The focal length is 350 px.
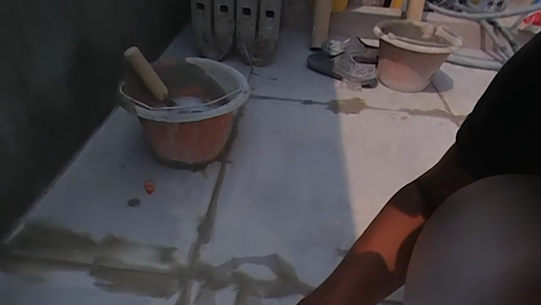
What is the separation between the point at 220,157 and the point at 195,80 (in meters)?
0.181

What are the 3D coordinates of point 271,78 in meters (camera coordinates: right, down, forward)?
(0.003, -0.239, 1.124)

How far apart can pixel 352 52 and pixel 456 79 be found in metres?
0.357

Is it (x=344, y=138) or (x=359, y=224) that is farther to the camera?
(x=344, y=138)

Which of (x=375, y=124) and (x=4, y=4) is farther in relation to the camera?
(x=375, y=124)

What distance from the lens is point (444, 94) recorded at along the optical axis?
44.98 inches

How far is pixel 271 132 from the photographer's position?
857mm

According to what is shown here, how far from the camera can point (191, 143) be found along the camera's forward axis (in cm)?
66.8

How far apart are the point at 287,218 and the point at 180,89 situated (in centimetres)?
36.0

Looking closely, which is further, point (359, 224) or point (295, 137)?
point (295, 137)

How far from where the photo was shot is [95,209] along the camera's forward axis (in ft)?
2.023

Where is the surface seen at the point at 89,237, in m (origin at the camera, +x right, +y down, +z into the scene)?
(-0.308, 0.144, 0.583)

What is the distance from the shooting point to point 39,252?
1.805 ft

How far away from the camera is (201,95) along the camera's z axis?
0.789 metres

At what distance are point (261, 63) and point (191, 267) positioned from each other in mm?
806

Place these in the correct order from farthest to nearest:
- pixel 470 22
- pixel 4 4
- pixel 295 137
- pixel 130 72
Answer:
1. pixel 470 22
2. pixel 295 137
3. pixel 130 72
4. pixel 4 4

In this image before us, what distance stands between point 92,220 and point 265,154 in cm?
37.7

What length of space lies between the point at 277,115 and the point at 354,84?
1.078 ft

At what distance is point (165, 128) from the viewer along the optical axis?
2.030ft

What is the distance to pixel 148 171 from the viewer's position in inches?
27.03

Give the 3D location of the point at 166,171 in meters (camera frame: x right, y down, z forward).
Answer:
(-0.210, 0.039, 0.698)

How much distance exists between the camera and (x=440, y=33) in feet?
3.768

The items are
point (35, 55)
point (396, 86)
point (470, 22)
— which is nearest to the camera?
point (35, 55)
